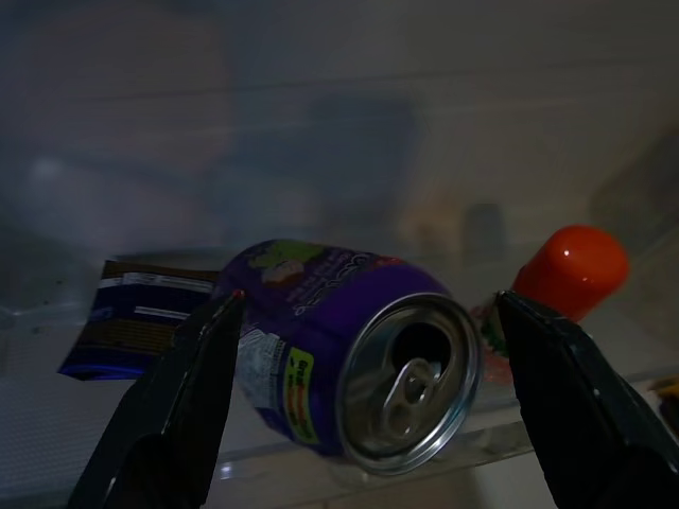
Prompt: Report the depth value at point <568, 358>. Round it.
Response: The depth is 0.08 metres.

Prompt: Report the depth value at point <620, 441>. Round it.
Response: The depth is 0.06 metres.

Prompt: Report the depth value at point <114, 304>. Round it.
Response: The depth is 0.22 metres.

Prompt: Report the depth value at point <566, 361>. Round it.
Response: The depth is 0.08 metres.

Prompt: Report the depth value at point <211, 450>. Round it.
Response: The depth is 0.08 metres.

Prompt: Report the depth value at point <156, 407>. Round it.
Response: The depth is 0.07 metres.

